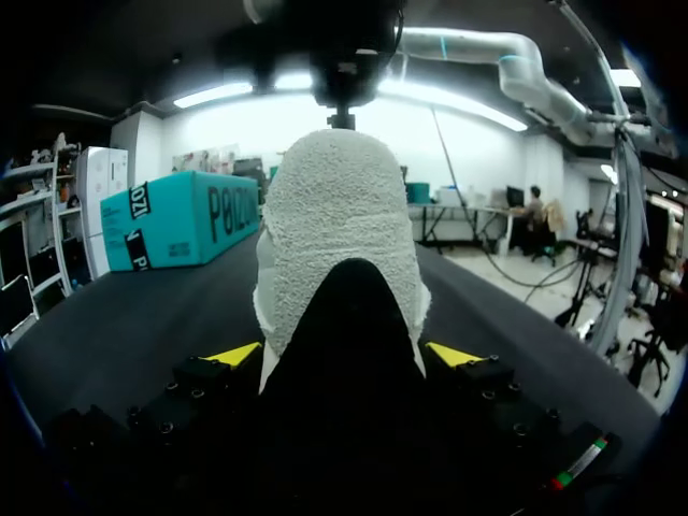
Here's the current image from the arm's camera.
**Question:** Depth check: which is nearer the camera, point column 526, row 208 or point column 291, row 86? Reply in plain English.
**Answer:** Weighing point column 526, row 208 against point column 291, row 86 for camera distance, the nearer is point column 291, row 86.

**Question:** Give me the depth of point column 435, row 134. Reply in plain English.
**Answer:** Point column 435, row 134 sits 2.96 m from the camera.

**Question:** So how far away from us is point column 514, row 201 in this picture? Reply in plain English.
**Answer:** The distance from the camera to point column 514, row 201 comes out to 3.24 m.

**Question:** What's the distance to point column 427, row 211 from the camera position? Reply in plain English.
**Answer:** Along the camera's viewing axis, point column 427, row 211 is 3.23 m out.

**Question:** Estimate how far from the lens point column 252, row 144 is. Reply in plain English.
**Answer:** From where the picture was taken, point column 252, row 144 is about 2.72 m away.

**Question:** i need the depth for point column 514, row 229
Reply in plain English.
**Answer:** In this image, the depth of point column 514, row 229 is roughly 3.11 m.

